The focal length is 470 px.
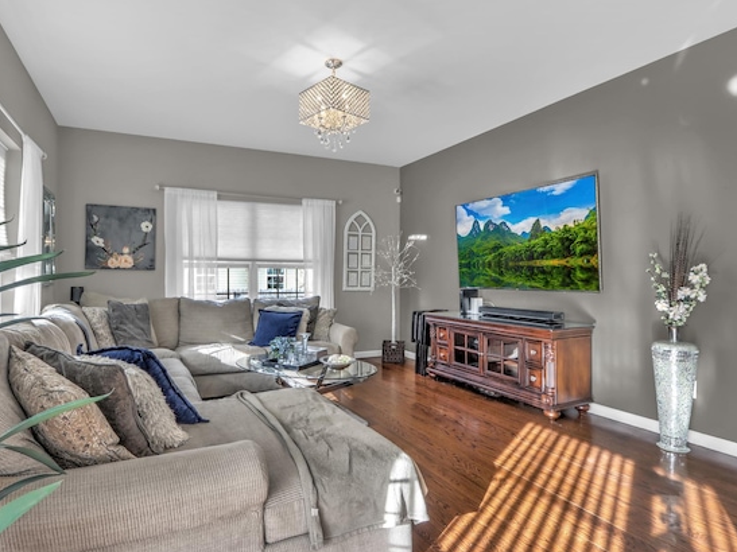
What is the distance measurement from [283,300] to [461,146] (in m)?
2.74

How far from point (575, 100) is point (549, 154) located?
1.63 feet

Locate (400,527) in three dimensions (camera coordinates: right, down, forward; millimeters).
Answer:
(125, 974, 1826)

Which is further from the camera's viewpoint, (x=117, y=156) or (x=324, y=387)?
(x=117, y=156)

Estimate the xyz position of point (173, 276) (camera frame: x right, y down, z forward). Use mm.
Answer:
(-2210, 6, 5279)

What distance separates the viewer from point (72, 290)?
4794 millimetres

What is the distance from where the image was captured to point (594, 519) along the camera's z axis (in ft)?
7.32

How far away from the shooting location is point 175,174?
5.36 metres

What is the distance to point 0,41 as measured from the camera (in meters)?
2.91

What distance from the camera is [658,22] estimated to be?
293cm

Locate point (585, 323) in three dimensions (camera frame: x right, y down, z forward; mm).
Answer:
(1849, 407, 4020)

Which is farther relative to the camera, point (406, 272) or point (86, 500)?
point (406, 272)

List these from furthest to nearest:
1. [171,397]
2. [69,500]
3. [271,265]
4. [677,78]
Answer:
[271,265]
[677,78]
[171,397]
[69,500]

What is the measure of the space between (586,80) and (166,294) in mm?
4648

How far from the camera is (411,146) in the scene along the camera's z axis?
562cm

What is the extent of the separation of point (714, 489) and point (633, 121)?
2590 millimetres

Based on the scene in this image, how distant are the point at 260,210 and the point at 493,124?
292cm

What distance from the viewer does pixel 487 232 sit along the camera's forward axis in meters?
5.06

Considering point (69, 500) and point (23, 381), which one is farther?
point (23, 381)

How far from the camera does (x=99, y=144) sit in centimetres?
501

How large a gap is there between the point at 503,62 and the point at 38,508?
11.9 feet

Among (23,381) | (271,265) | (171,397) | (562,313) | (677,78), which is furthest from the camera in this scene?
(271,265)

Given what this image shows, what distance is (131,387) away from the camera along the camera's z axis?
1745 mm
